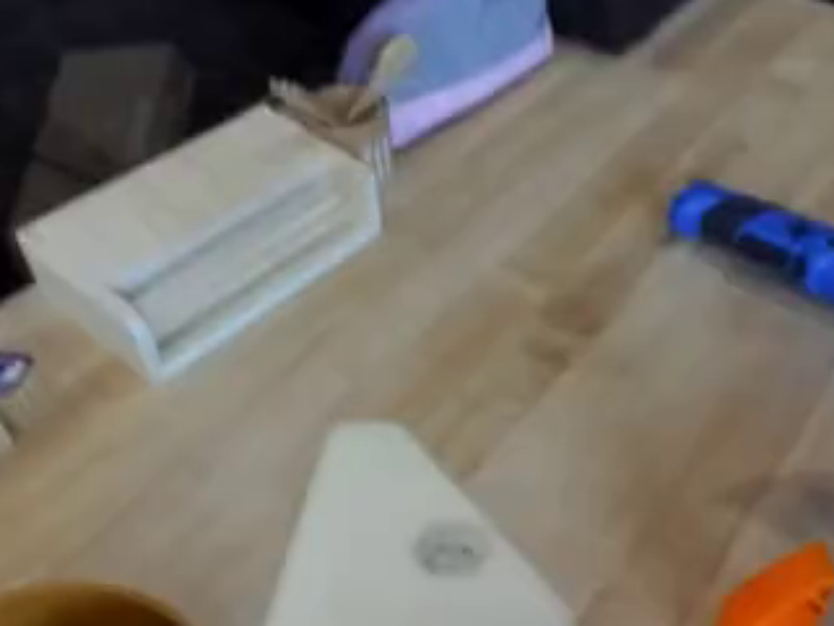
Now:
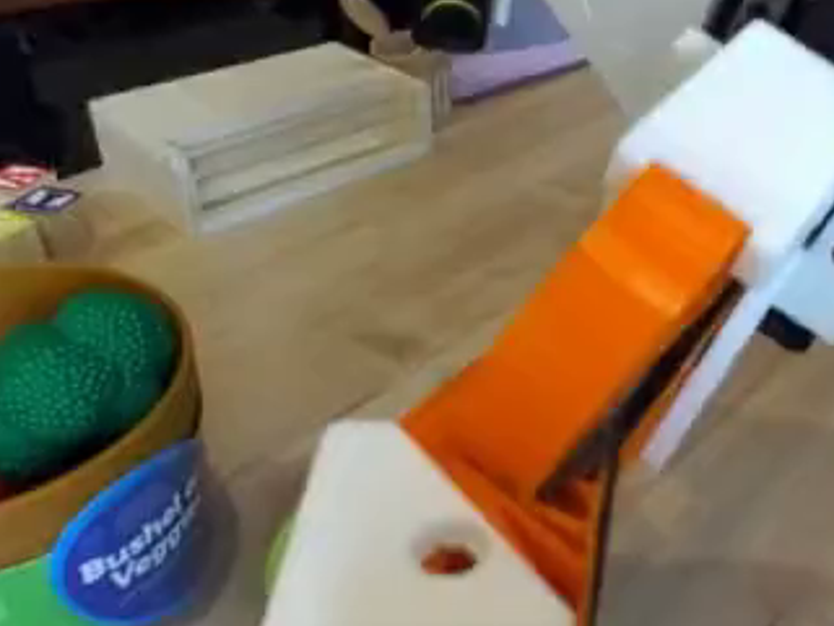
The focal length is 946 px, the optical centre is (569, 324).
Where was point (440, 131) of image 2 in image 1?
[387, 201]
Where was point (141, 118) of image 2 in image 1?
[77, 256]
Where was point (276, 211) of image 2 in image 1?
[235, 333]
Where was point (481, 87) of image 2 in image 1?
[417, 132]
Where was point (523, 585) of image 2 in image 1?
on the gripper
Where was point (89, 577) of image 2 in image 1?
out of view
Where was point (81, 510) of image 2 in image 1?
out of view
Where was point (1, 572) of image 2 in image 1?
out of view
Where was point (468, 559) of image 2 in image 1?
on the gripper
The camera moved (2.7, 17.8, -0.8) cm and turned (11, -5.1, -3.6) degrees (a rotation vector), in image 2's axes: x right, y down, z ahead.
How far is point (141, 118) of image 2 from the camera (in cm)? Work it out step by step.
In image 1: (77, 256)
Lens distortion: small
Corrected for the turn = (77, 256) rotated by (-11, 5.1, 3.6) degrees = (178, 410)
Shift in y = 410 − 118 = 292 px
Pixels from centre = 410 − 324 = 86 px
Depth = (focal length × move down − pixels from centre × move ahead) ÷ shift = (946 × 17.8 − 86 × (-0.8)) ÷ 292 = (16838.8 − (-68.8)) ÷ 292 = 16907.6 ÷ 292 = 57.9 cm
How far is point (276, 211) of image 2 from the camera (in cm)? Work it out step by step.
In image 1: (235, 333)
Lens distortion: small
Corrected for the turn = (235, 333) rotated by (-11, 5.1, 3.6) degrees = (317, 496)
Shift in y = 496 − 211 = 285 px
Pixels from centre = 496 − 324 = 172 px
Depth = (focal length × move down − pixels from centre × move ahead) ÷ shift = (946 × 17.8 − 172 × (-0.8)) ÷ 285 = (16838.8 − (-137.6)) ÷ 285 = 16976.4 ÷ 285 = 59.6 cm
